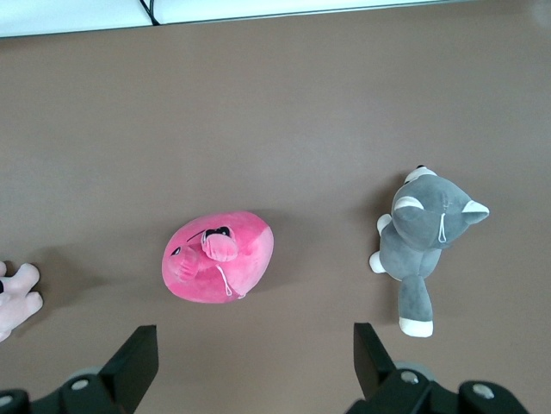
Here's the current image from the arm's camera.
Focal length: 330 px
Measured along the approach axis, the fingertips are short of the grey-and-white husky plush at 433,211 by 32 centimeters.
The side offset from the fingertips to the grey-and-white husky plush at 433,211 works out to 24 centimeters right.
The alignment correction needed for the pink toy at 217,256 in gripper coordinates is 7 centimeters left and 4 centimeters down.
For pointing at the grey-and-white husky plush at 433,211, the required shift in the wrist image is up.
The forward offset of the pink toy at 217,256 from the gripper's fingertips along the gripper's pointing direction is 28 centimeters.
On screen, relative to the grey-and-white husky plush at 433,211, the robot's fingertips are lower.
